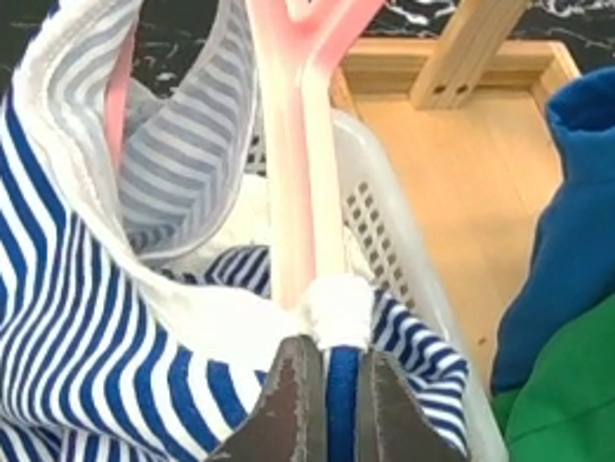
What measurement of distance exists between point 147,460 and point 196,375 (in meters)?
0.025

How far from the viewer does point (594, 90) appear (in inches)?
15.81

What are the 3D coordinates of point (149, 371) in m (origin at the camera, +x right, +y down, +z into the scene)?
(-0.030, 0.027, 0.177)

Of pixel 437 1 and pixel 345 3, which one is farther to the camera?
pixel 437 1

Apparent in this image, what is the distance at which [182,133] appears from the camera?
0.656 ft

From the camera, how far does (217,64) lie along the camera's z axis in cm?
19.7

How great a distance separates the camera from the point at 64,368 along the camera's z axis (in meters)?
0.189

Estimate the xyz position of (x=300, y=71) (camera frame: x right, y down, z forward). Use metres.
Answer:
(-0.001, -0.031, 0.183)

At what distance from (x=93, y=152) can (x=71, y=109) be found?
1.2 cm

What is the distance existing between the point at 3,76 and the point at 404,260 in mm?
315

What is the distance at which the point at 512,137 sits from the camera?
765 millimetres

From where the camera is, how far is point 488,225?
2.308ft

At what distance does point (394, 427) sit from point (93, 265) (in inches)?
3.83

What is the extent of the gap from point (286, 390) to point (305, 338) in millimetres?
28

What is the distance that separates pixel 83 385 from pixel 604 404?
0.301 meters

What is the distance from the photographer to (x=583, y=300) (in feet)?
1.511

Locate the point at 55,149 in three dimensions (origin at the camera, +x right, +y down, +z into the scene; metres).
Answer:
(-0.051, -0.017, 0.191)

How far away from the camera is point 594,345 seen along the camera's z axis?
42.5 centimetres

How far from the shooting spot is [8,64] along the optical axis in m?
0.660
